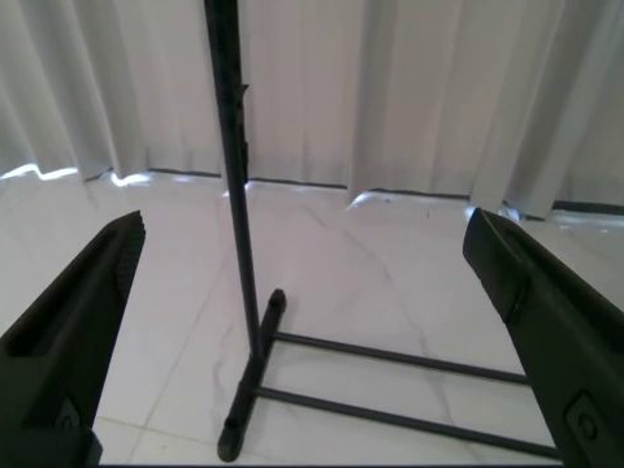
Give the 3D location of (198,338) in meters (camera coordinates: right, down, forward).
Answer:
(-0.259, 0.239, 0.943)

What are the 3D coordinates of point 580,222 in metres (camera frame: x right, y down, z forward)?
(0.788, -0.033, 1.315)

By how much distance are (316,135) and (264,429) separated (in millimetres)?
871

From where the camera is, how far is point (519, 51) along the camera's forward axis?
3.531 ft

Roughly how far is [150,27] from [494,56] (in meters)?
0.944

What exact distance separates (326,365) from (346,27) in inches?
33.27

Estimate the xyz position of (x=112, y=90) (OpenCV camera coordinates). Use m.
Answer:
(-0.634, -0.458, 1.285)

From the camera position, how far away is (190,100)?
1.292m

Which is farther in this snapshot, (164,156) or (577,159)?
(164,156)

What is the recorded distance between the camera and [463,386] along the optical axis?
0.877 m

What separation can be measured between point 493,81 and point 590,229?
0.526 meters

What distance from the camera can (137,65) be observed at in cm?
126.1

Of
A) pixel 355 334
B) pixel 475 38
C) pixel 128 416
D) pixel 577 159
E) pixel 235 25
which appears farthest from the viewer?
pixel 577 159

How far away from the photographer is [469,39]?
1.107m

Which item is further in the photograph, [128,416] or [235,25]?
[128,416]

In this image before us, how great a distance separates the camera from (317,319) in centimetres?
100.1

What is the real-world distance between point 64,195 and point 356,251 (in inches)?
39.91

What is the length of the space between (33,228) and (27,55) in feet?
1.780

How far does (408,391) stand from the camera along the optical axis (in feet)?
2.823

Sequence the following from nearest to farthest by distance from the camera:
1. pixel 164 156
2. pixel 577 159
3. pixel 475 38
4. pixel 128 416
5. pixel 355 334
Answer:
pixel 128 416
pixel 355 334
pixel 475 38
pixel 577 159
pixel 164 156

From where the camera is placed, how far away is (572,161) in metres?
1.230

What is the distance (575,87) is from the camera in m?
1.097

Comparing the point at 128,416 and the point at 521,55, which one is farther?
the point at 521,55
